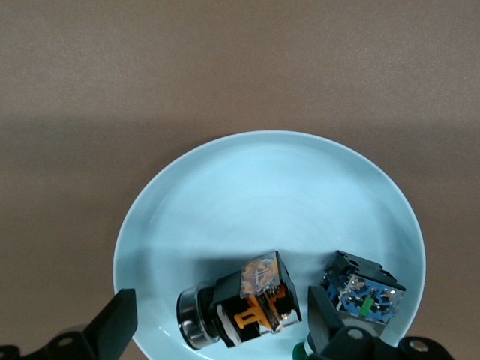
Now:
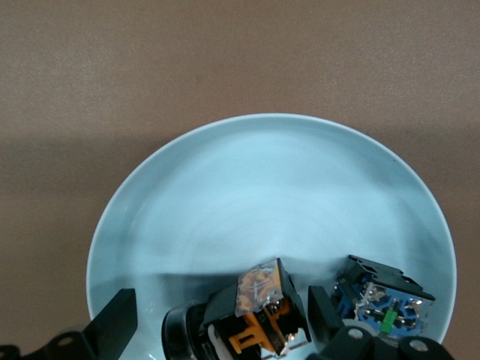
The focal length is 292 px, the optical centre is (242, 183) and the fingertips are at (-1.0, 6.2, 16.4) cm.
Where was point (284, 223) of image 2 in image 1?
[283, 220]
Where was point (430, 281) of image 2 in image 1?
[403, 274]
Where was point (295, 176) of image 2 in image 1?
[293, 181]
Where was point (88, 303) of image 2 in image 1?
[114, 276]
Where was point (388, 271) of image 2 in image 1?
[369, 265]
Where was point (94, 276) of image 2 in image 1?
[121, 254]
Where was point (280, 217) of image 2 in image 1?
[279, 216]
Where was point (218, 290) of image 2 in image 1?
[225, 276]
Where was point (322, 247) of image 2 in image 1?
[314, 243]
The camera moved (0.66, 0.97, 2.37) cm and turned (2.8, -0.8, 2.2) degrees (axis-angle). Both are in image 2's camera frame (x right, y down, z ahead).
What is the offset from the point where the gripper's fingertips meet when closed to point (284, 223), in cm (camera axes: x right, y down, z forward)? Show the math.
In image 1: (283, 220)
Lens distortion: small
With the camera's turn undone = (283, 220) rotated by (-2.8, 0.8, -2.2) degrees = (289, 233)
Disparity in y = 233 - 223 = 10 px
Pixels from centre = 233 - 183 = 50 px
Depth = (focal length · move down - pixels from centre · move ahead) / disparity = (292 · 0.97 - 50 · 2.37) / 10 = (283.24 - 118.5) / 10 = 164.74 / 10 = 16.5 cm
Right of the camera = (x - centre x) · depth / focal length = (284 - 242) · 16.5 / 292 = 2.4 cm
Down from the camera = (y - centre y) · depth / focal length = (223 - 183) · 16.5 / 292 = 2.3 cm
Offset = (right, down, depth) - fingertips = (2.4, 2.3, 16.5) - (-1.0, 6.2, 16.4) = (3.4, -3.9, 0.1) cm
Would the fingertips close on that exact spot? no
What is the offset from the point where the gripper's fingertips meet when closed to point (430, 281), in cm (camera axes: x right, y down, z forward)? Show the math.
In image 1: (403, 274)
Lens distortion: small
With the camera's turn undone = (403, 274) rotated by (-2.8, 0.8, -2.2) degrees = (415, 284)
Disparity in x = 415 - 430 = -15 px
Pixels from centre = 415 - 242 = 173 px
Depth = (focal length · move right - pixels from centre · move ahead) / disparity = (292 · 0.66 - 173 · 2.37) / (-15) = (192.72 - 410.01) / (-15) = -217.29 / (-15) = 14.5 cm
Right of the camera ≈ 9.5 cm
Down from the camera ≈ 5.0 cm
Offset = (right, down, depth) - fingertips = (9.5, 5.0, 14.5) - (-1.0, 6.2, 16.4) = (10.5, -1.2, -1.9) cm
Would the fingertips close on that exact spot? no
